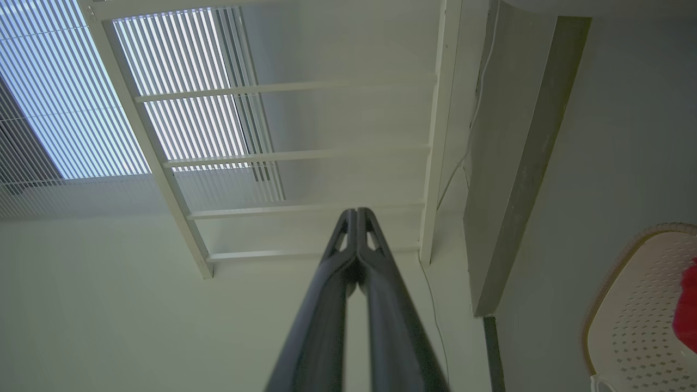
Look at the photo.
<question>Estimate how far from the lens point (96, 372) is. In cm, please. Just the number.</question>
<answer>94.5</answer>
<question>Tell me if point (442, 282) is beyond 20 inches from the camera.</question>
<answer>Yes</answer>
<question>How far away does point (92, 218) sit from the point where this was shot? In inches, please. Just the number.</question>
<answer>43.8</answer>
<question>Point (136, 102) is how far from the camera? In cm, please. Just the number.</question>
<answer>70.5</answer>
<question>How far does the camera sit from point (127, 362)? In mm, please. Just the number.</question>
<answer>954</answer>
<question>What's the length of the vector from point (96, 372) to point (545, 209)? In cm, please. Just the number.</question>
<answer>161.4</answer>
